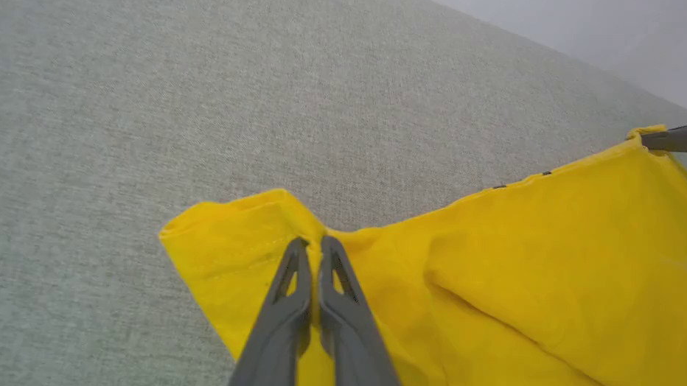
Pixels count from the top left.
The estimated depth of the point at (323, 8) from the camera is 10.6 in.
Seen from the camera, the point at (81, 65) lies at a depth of 6.6 in.
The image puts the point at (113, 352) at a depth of 4.7 in.
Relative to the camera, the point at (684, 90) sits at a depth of 24.6 in.
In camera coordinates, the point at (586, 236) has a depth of 8.5 in.
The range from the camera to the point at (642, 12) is 20.3 in.
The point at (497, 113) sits 10.1 in from the camera.
